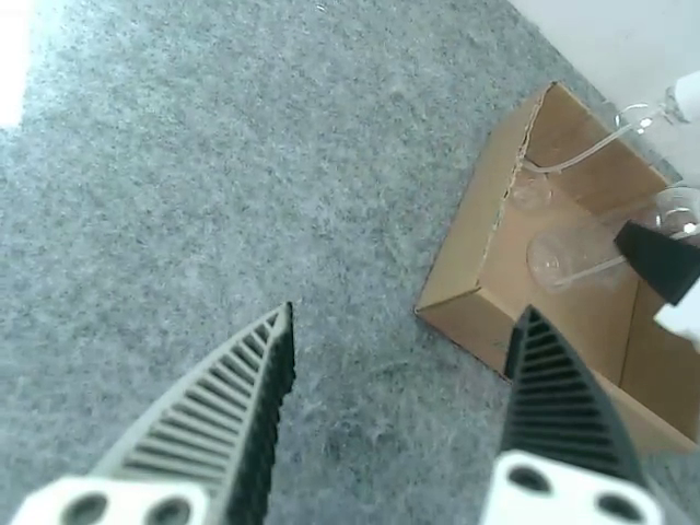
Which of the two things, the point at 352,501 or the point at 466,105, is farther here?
the point at 466,105

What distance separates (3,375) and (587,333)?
1.063 feet

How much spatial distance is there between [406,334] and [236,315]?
0.09 metres

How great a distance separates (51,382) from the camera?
189mm

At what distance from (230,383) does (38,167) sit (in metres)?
0.17

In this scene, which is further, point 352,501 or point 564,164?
point 564,164

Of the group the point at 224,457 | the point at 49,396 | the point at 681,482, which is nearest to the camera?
the point at 224,457

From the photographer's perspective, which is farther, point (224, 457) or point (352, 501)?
point (352, 501)

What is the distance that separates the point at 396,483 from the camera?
0.23 metres

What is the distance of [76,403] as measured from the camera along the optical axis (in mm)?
190

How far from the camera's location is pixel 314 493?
0.22 metres

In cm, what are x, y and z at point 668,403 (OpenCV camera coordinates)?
(18.6, 7.9, 28.8)

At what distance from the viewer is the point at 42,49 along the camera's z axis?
0.22 m

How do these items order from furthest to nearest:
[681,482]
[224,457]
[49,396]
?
[681,482]
[49,396]
[224,457]

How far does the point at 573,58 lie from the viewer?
437 mm

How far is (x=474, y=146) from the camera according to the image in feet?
1.06

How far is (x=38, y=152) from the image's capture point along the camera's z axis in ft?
0.69

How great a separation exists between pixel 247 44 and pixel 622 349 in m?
0.31

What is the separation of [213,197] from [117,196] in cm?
4.1

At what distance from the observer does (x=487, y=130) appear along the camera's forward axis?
33.5 cm

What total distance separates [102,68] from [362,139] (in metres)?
0.14

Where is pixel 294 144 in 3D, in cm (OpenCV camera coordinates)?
(-3.0, -6.6, 26.6)

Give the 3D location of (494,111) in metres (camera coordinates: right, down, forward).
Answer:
(0.101, -0.109, 0.346)
